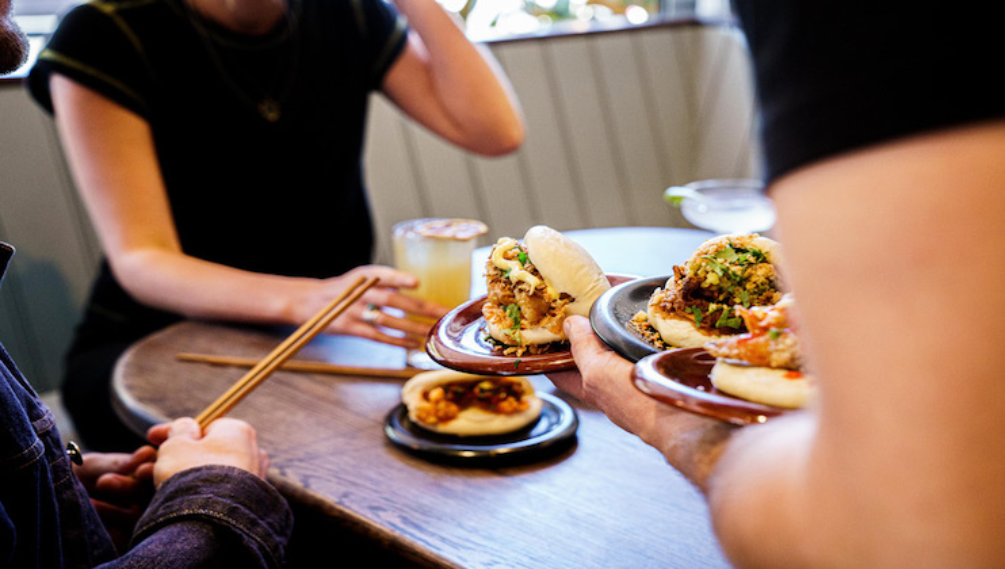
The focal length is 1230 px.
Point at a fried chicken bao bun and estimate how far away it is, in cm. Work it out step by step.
Location: (470, 403)
Edges: (401, 398), (541, 407)
Span in pixels = √((541 - 401)² + (407 - 398)²) = 140 px
True span ≈ 10.5 cm
Depth = focal length × true span / span in pixels = 1230 × 10.5 / 140 = 92.2 cm
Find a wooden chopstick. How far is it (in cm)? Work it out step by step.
Location: (302, 366)
Edges: (175, 355), (421, 371)
Span in pixels = √((421 - 175)² + (371 - 355)²) = 247 px
True span ≈ 21.2 cm
Depth = focal length × true span / span in pixels = 1230 × 21.2 / 247 = 105.6 cm
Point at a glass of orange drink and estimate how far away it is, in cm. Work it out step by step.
Location: (436, 263)
Edges: (424, 367), (442, 218)
Span in pixels = √((442 - 424)² + (367 - 218)²) = 150 px
True span ≈ 14.0 cm
Depth = focal length × true span / span in pixels = 1230 × 14.0 / 150 = 114.8 cm
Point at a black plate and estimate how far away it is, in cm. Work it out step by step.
Location: (489, 446)
Edges: (392, 442), (574, 434)
Span in pixels = √((574 - 392)² + (442 - 434)²) = 182 px
True span ≈ 13.3 cm
Depth = focal length × true span / span in pixels = 1230 × 13.3 / 182 = 89.9 cm
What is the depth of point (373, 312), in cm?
111.7
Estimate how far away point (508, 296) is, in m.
0.826
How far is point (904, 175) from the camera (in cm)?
50.7
